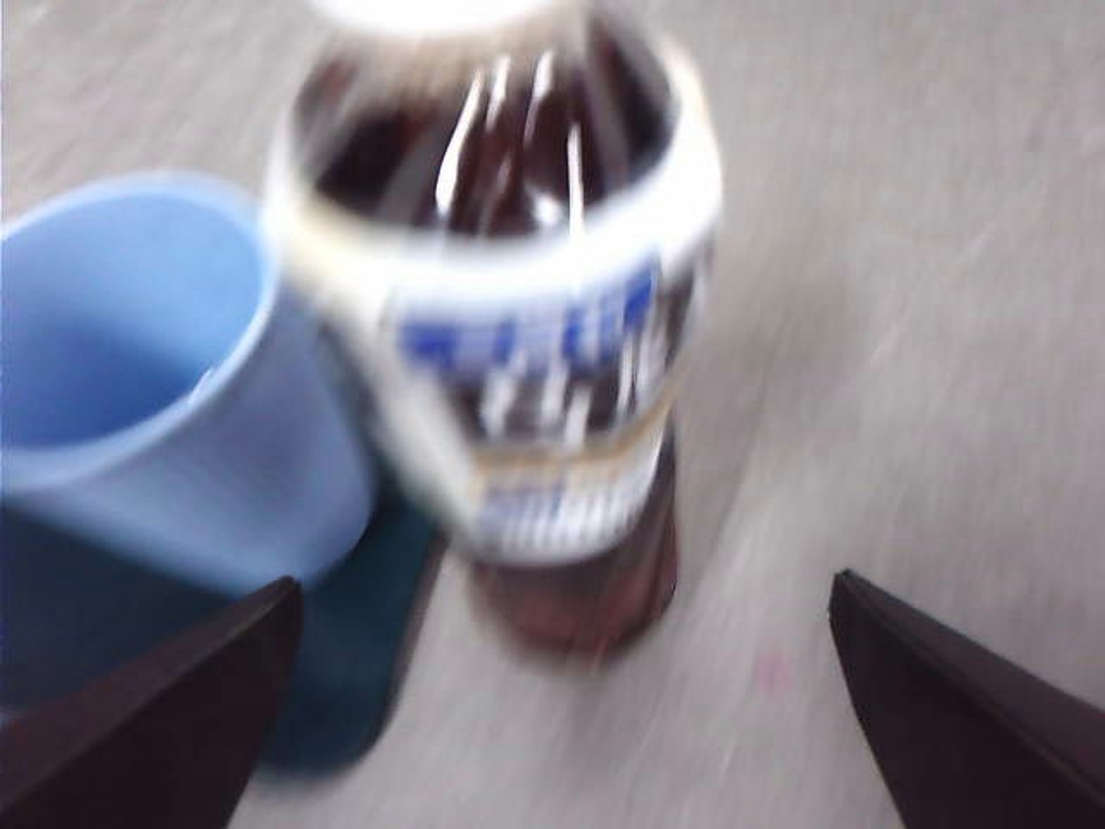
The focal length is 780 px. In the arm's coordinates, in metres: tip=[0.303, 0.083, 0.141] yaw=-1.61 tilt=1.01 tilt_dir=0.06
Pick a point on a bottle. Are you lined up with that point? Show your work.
Bottle: pixel (492, 190)
Spot straight below the gripper: (629, 765)
Gap right in the image ≈ -0.001 m
Gap up in the image ≈ 0.021 m
Image right, in the arm's axes = (cos(yaw), sin(yaw)) = (cos(-1.61), sin(-1.61)) = (-0.039, -0.999)
Image up, in the arm's axes = (-sin(yaw), cos(yaw)) = (0.999, -0.039)
Move = gap right × image right + gap up × image up = -0.001 × (-0.039, -0.999) + 0.021 × (0.999, -0.039) = (0.021, 0.000) m
Goal = tip + move = (0.303, 0.083) + (0.021, 0.000) = (0.324, 0.083) m
Distance to move = √(0.021² + 0.000²) = 0.021 m
Lined up (within 0.02 m)? 0.021 ≥ 0.02, so no
